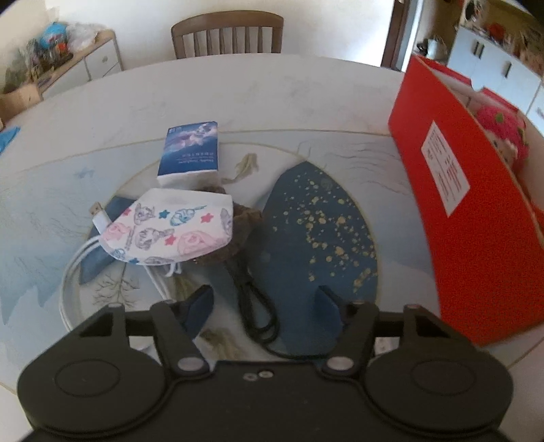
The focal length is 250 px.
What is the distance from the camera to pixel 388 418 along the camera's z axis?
38 millimetres

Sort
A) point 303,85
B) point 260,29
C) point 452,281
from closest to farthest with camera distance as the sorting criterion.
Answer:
point 452,281
point 303,85
point 260,29

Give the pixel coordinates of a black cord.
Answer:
[253,303]

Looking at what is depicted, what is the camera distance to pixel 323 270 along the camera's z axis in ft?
0.541

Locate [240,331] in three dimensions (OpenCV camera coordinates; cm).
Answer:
(-1.6, 5.9, 14.2)

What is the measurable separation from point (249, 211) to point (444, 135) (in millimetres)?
159

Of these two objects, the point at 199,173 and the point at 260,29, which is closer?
the point at 199,173

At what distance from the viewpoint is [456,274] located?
0.433ft

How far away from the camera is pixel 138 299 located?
0.490 feet

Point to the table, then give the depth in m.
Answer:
(306, 92), 0.303 m

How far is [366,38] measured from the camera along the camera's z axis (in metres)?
0.817

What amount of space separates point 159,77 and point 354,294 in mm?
432

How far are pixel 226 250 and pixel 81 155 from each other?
0.790 ft

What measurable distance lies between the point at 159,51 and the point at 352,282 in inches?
45.01

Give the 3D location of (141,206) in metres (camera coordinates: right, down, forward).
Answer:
(-0.092, -0.018, 0.167)

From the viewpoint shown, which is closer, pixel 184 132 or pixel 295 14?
pixel 184 132

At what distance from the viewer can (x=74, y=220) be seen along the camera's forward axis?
183 mm

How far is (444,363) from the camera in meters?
0.050

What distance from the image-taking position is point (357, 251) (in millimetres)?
173
